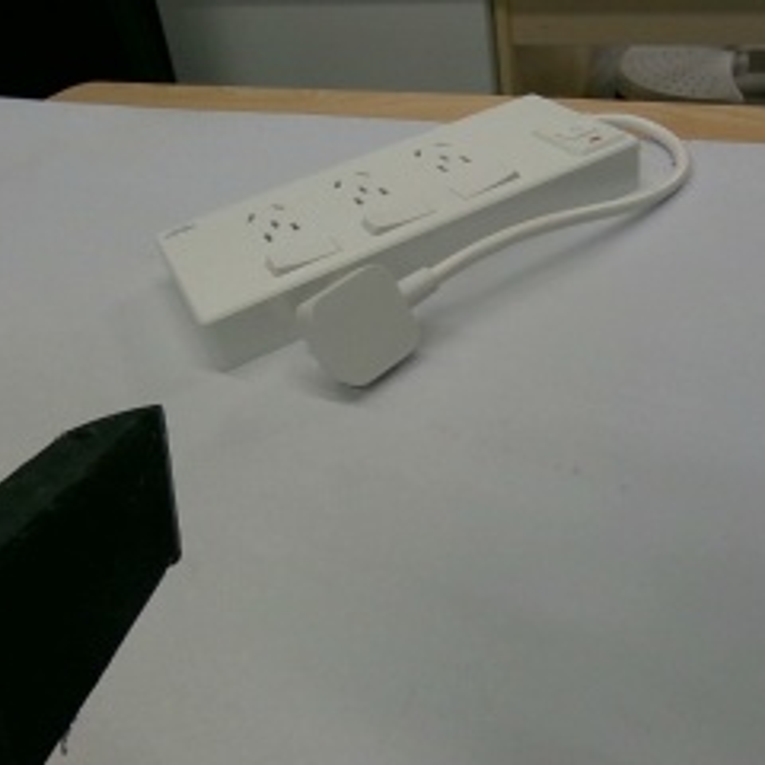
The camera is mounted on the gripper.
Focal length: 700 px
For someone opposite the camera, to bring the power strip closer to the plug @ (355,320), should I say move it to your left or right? Right.
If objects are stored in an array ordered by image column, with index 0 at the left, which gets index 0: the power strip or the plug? The plug.
